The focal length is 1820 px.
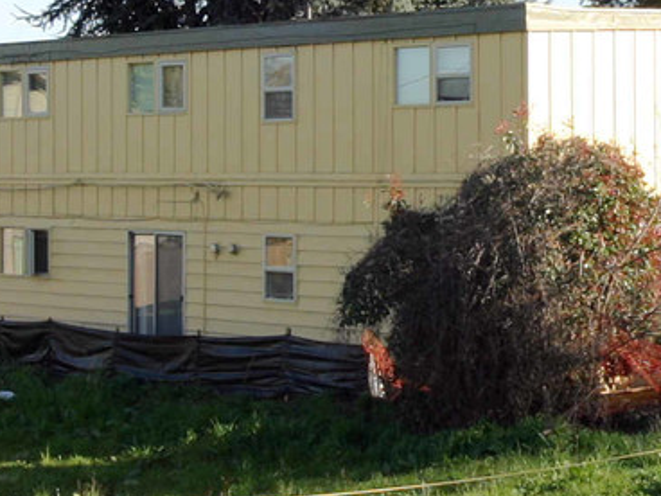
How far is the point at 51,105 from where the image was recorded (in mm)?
30130

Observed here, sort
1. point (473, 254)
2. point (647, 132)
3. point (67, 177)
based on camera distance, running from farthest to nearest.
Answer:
point (67, 177) → point (647, 132) → point (473, 254)

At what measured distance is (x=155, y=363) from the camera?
1056 inches

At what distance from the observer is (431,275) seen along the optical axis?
20123 millimetres

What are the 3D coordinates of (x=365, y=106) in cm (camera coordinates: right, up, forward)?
(49, 194, 2490)

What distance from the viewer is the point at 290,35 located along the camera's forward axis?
26.0 meters

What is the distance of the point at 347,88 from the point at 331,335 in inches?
134

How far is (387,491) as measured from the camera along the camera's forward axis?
16.1 meters

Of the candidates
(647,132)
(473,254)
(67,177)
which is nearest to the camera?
(473,254)

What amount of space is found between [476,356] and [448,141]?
15.4 feet

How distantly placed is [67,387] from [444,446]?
351 inches

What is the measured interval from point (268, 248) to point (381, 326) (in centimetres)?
386

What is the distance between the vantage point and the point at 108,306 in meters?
29.3

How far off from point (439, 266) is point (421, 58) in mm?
4989

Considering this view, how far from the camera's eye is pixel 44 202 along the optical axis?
99.4 feet

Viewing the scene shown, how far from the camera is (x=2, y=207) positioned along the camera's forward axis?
31.1 m

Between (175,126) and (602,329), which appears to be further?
(175,126)

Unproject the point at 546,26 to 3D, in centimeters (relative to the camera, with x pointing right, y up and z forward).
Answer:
(275, 282, 2284)

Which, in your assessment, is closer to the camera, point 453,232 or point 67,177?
point 453,232

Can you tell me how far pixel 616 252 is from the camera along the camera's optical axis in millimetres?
19926

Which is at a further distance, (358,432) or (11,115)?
(11,115)

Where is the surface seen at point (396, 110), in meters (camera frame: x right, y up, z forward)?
(0.89, 1.86, 24.48)

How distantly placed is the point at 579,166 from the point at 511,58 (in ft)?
11.2
